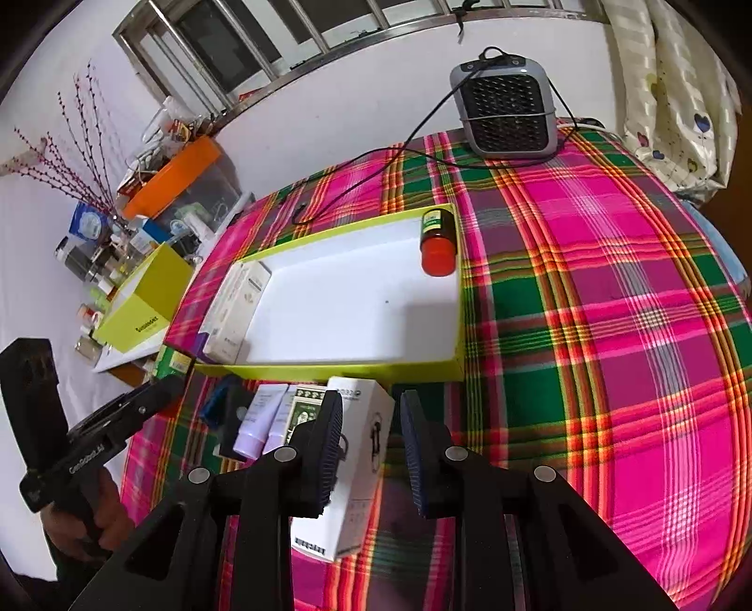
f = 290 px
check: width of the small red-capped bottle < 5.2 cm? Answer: yes
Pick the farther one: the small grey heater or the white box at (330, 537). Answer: the small grey heater
